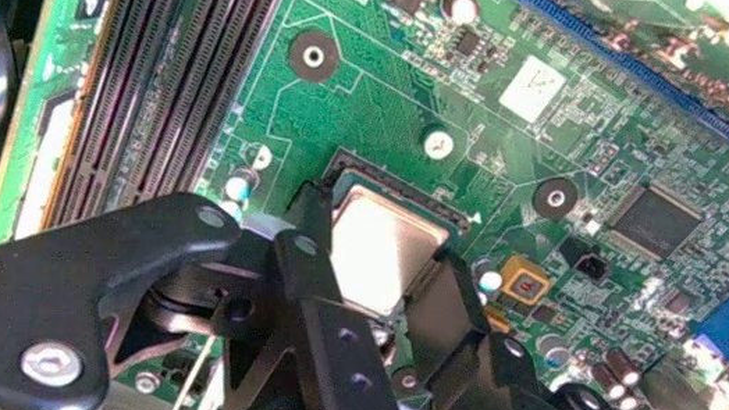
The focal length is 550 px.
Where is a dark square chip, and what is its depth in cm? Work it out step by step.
Location: (651, 220)
Endpoints: (638, 247), (672, 198)
Size in the image = √((672 − 638)² + (247 − 198)²) = 60 px
Actual size ≈ 1.6 cm
Depth = focal length × actual size / size in the image = 550 × 1.6 / 60 = 14.7 cm
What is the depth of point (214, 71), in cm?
13.2
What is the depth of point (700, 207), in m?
0.152
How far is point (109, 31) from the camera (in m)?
0.126
